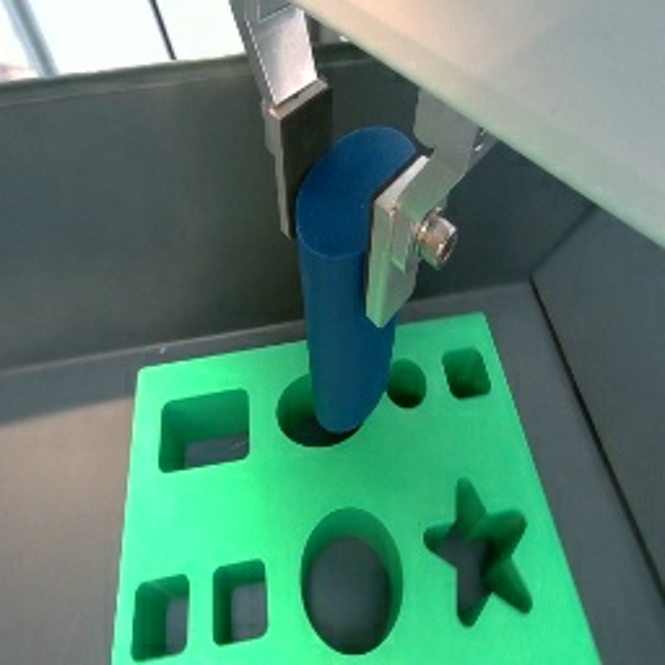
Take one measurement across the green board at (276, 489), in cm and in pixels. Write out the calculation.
Real size ≈ 23.0 cm
Edges: (128, 489), (541, 489)
Size in the image = 541 - 128 = 413 px
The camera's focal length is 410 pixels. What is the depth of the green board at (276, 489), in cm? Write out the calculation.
Depth = focal length · real size / size in the image = 410 · 23.0 / 413 = 22.8 cm
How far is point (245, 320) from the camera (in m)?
0.323
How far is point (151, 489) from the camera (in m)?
0.224
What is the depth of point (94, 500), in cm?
27.0
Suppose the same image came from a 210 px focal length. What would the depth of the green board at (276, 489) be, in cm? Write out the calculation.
Depth = focal length · real size / size in the image = 210 · 23.0 / 413 = 11.7 cm
